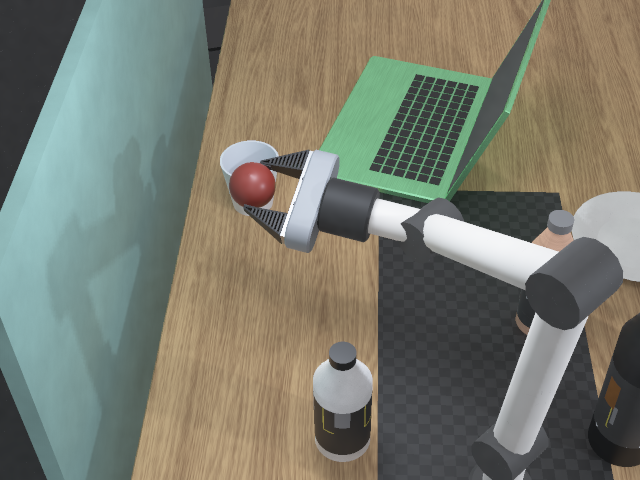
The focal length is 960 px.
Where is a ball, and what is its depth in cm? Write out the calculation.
Pixel: (252, 185)
Edge pixels: (229, 185), (275, 185)
Span in the image = 275 - 229 = 46 px
Actual span ≈ 5.5 cm
Distance from the camera = focal length * actual span / span in the image = 960 * 5.5 / 46 = 114.8 cm
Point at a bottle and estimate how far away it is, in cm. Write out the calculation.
Pixel: (342, 404)
Edge pixels: (313, 402), (371, 402)
Span in the image = 371 - 313 = 58 px
Actual span ≈ 6.5 cm
Distance from the camera = focal length * actual span / span in the image = 960 * 6.5 / 58 = 107.6 cm
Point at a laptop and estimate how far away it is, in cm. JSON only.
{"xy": [425, 121], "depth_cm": 155.8}
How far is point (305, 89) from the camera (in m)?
1.647
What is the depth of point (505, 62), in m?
1.556
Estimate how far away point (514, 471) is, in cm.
98.2
